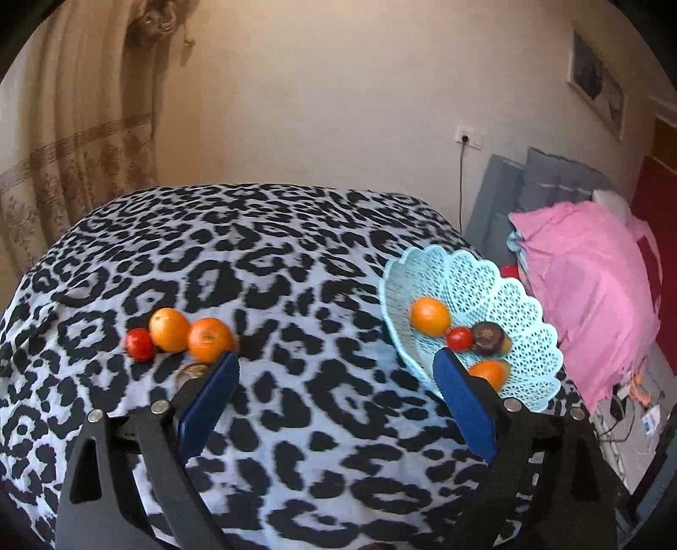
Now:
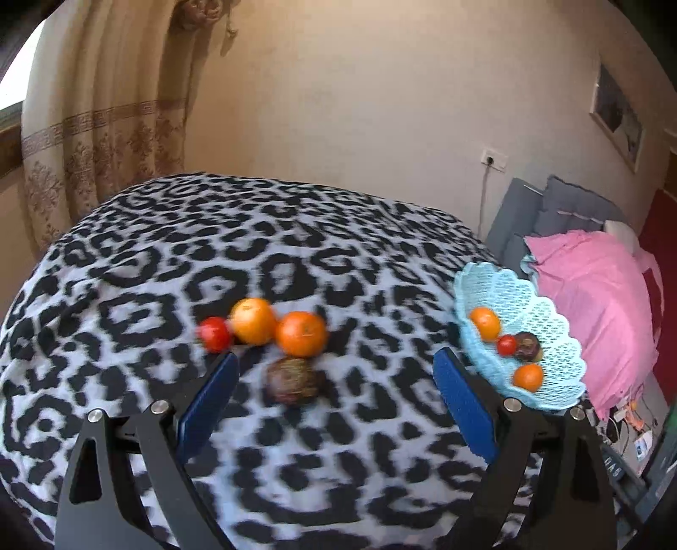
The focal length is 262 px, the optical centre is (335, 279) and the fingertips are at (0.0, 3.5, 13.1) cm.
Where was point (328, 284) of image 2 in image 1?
[251, 286]
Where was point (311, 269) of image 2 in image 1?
[237, 272]
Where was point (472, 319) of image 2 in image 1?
[413, 312]
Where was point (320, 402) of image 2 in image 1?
[228, 408]
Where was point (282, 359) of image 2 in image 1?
[188, 366]
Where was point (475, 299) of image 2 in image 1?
[425, 288]
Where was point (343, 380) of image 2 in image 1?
[252, 386]
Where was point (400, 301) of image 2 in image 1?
[330, 297]
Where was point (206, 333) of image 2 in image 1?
[129, 343]
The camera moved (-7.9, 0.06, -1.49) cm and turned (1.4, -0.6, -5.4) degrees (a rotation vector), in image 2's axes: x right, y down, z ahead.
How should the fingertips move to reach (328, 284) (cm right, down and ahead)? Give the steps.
Match in image 1: (251, 286)
Lens distortion: small
Corrected for the turn = (251, 286) rotated by (-1.4, 0.6, 5.4) degrees = (253, 285)
Shift in x = 253 - 328 = -75 px
Pixels from centre = 253 - 335 = -82 px
Depth = (focal length * move right - pixels from centre * move ahead) / shift = (262 * (-7.9) - (-82) * (-1.49)) / (-75) = (-2069.8 - 122.18) / (-75) = -2191.98 / (-75) = 29.2 cm
Right of the camera = (x - centre x) * depth / focal length = (328 - 335) * 29.2 / 262 = -0.8 cm
Down from the camera = (y - centre y) * depth / focal length = (284 - 279) * 29.2 / 262 = 0.6 cm
Offset = (right, down, depth) - fingertips = (-0.8, 0.6, 29.2) - (0.0, 3.5, 13.1) = (-0.8, -2.9, 16.1) cm
Between the fingers? no
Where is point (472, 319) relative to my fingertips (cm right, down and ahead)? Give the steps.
Match in image 1: (413, 312)
Lens distortion: too large to triangulate
Depth by eye: about 26.5 cm
Right of the camera: about 15.6 cm
Down from the camera: about 4.6 cm
Offset = (right, down, depth) - fingertips = (15.6, 4.6, 26.5) - (0.0, 3.5, 13.1) = (15.6, 1.1, 13.4) cm
Between the fingers? no
